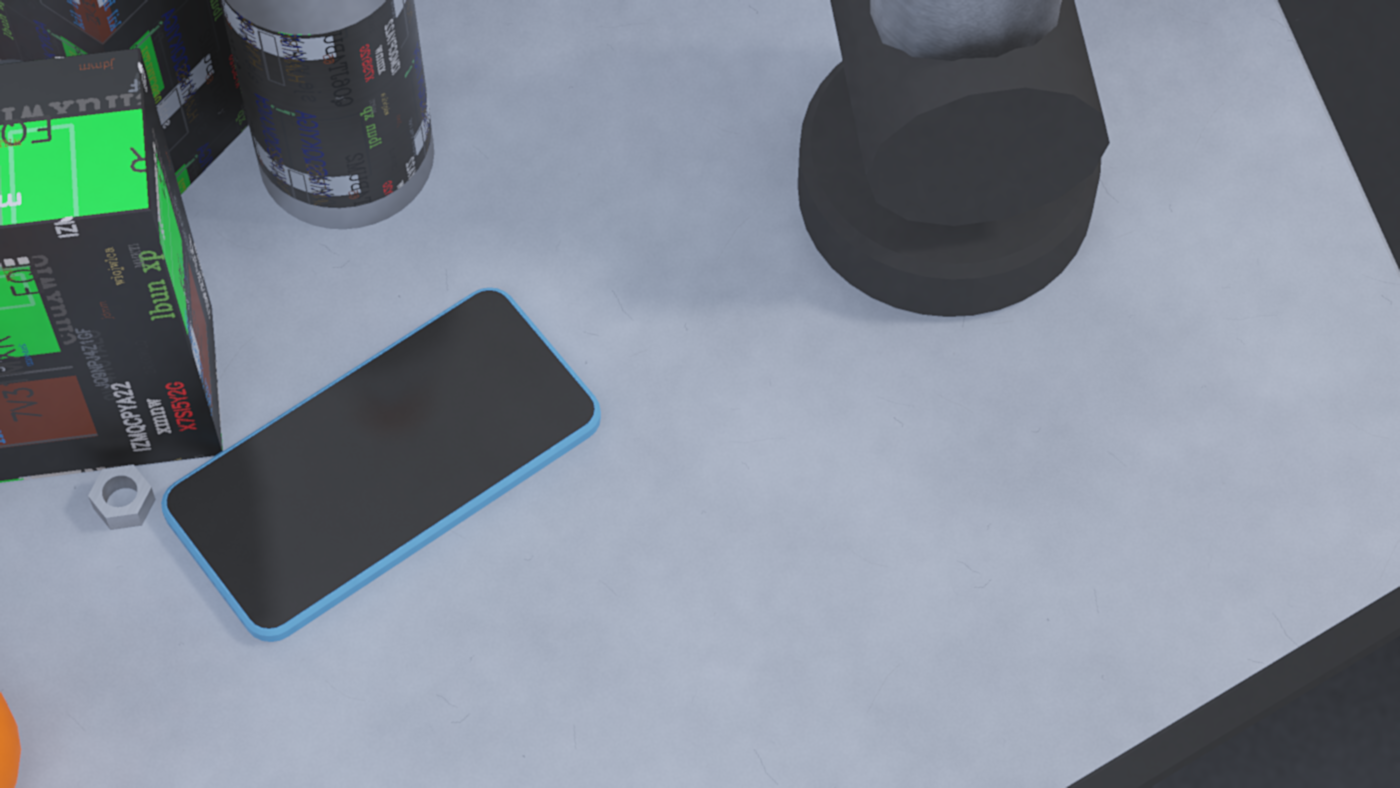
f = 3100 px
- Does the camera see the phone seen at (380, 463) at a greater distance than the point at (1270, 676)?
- Yes.
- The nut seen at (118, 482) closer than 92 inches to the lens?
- Yes.
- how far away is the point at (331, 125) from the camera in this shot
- The point at (331, 125) sits about 43.0 inches away.
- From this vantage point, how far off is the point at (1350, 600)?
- About 42.5 inches.
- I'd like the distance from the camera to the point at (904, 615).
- The point at (904, 615) sits about 42.4 inches away.
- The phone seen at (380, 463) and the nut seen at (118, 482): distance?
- Best guess: 3.7 inches.
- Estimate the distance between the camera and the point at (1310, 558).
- Estimated at 42.8 inches.
